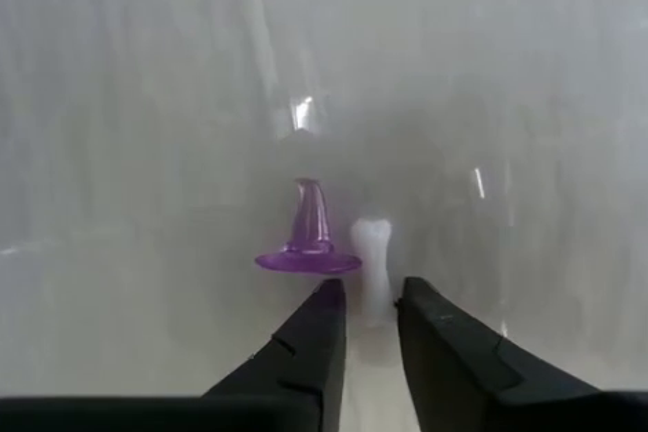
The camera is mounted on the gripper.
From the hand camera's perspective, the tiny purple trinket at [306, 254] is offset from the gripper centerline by 15 mm up.
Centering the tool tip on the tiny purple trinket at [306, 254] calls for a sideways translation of 18 mm to the left.
